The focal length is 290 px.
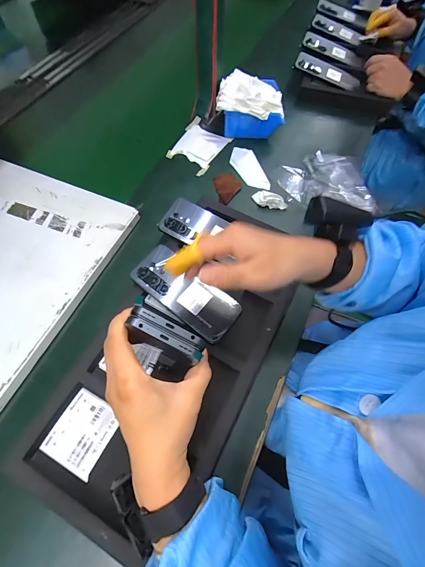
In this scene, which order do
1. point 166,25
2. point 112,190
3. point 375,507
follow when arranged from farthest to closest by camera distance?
point 112,190, point 166,25, point 375,507

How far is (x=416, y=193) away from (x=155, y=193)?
87.8 cm

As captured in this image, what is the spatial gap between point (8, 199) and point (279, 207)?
0.52 metres

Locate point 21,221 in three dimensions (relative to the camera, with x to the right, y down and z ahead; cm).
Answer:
(-34.2, -11.0, 52.6)

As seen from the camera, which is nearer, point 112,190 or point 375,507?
point 375,507

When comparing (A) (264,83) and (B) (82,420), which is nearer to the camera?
(B) (82,420)

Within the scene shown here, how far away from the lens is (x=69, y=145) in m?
1.47

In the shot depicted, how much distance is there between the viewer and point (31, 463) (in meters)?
0.35

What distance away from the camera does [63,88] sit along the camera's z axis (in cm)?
126.2

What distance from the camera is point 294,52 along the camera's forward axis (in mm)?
994

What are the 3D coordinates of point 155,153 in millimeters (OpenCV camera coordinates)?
(-295, -676, 1529)

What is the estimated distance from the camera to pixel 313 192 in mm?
598

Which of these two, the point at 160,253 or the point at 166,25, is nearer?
the point at 160,253

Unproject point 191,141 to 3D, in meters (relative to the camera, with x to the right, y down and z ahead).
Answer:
(-0.047, -0.313, 0.647)

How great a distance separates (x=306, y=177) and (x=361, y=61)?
1.526 ft

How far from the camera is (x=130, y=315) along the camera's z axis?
269 millimetres

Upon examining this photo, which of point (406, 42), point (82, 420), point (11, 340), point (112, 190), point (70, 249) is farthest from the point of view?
point (112, 190)

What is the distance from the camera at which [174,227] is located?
491 millimetres

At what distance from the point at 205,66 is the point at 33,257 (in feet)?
1.68

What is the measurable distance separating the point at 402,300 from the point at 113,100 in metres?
1.42

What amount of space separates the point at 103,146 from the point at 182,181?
3.798 feet

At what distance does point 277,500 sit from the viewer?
0.41 metres

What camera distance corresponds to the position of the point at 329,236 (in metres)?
0.32
